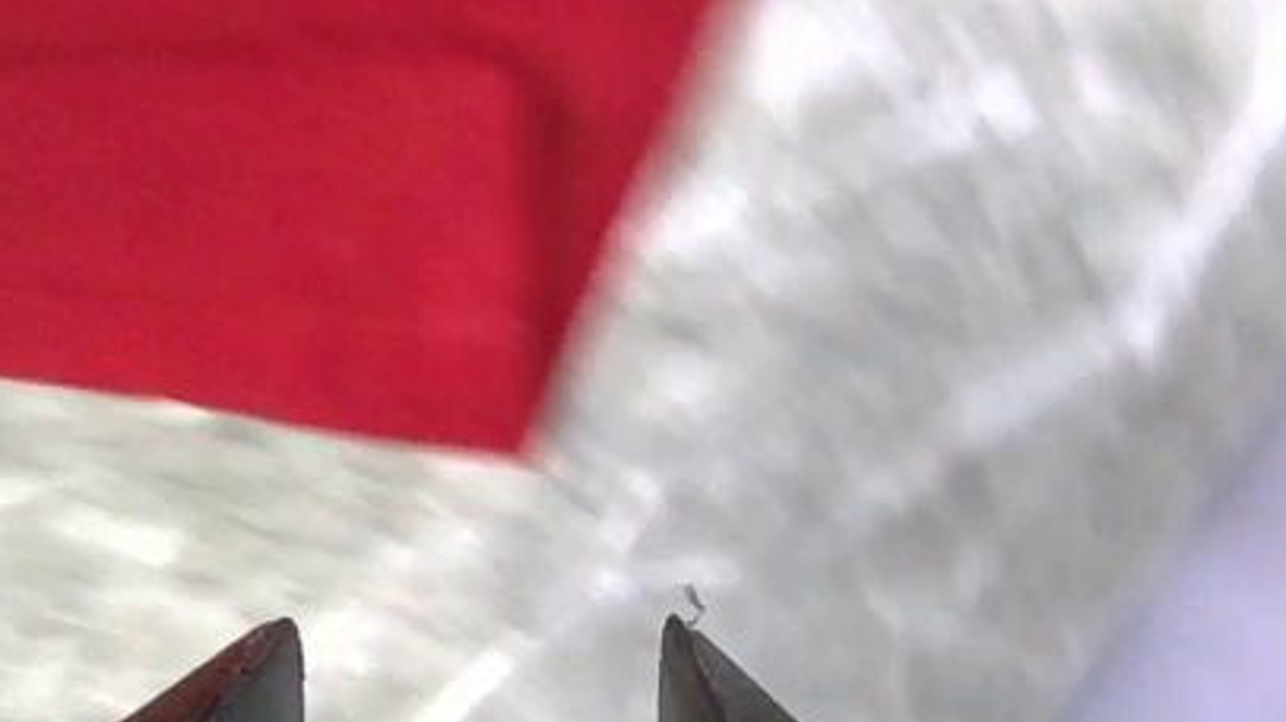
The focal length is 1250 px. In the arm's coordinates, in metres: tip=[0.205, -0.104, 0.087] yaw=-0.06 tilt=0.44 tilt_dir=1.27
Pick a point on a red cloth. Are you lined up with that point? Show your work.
Red cloth: pixel (210, 74)
Where the gripper would land: (447, 417)
Offset right in the picture ≈ -0.034 m
Offset up in the picture ≈ 0.058 m
Picture right, in the arm's axes = (cos(yaw), sin(yaw)) = (cos(-0.06), sin(-0.06)) = (0.998, -0.060)
Picture up, in the arm's axes = (-sin(yaw), cos(yaw)) = (0.060, 0.998)
Move = offset right × picture right + offset up × picture up = -0.034 × (0.998, -0.060) + 0.058 × (0.060, 0.998) = (-0.030, 0.060) m
Goal = tip + move = (0.205, -0.104) + (-0.030, 0.060) = (0.175, -0.044) m
Length of the move = √((-0.030)² + 0.060²) = 0.067 m
Lined up (within 0.02 m)? 0.067 ≥ 0.02, so no
